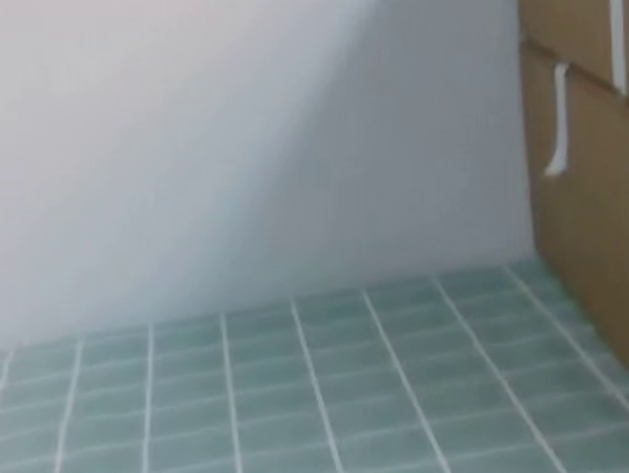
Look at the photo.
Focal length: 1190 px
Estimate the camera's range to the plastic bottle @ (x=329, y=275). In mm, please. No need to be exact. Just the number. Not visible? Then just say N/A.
N/A
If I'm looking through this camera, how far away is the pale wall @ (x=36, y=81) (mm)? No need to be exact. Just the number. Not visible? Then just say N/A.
736
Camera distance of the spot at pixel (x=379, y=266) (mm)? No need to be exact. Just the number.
794
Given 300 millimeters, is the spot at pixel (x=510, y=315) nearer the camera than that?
no
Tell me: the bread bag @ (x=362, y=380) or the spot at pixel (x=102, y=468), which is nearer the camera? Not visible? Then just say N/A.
N/A
